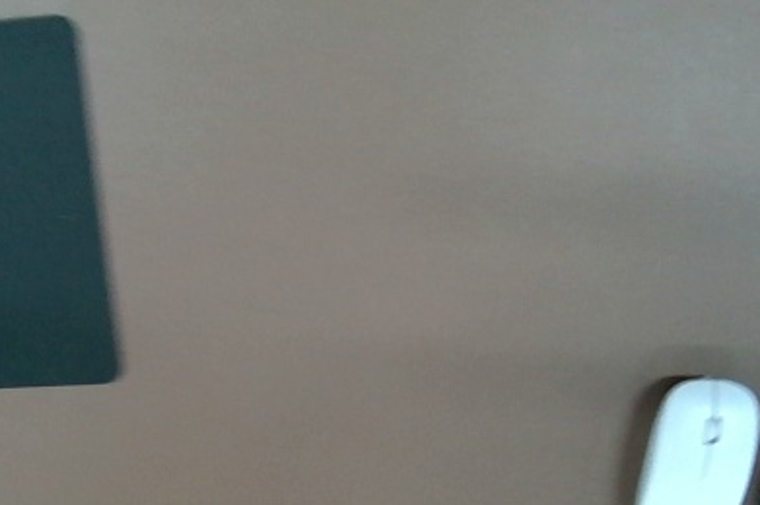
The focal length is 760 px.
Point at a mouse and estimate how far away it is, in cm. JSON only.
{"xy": [706, 428], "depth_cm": 43.2}
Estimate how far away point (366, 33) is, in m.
0.397
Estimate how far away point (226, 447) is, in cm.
47.0
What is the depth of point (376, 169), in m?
0.418
